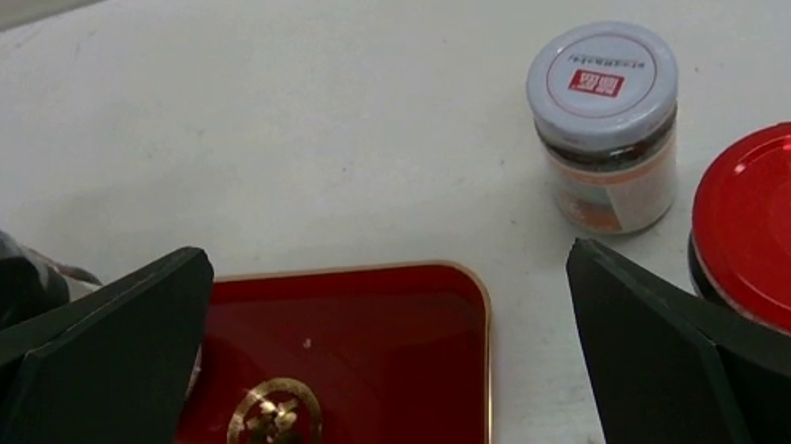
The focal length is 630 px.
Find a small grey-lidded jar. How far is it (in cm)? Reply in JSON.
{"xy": [603, 83], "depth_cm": 26.0}
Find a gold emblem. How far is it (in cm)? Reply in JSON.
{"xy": [275, 422], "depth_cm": 33.0}
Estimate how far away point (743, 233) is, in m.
0.17
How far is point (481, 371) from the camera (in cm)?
30.0
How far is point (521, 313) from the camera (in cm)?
31.9
